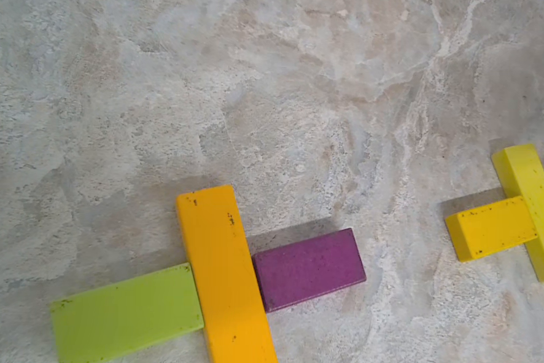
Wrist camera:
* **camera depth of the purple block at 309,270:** 212 millimetres.
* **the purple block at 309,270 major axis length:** 57 millimetres.
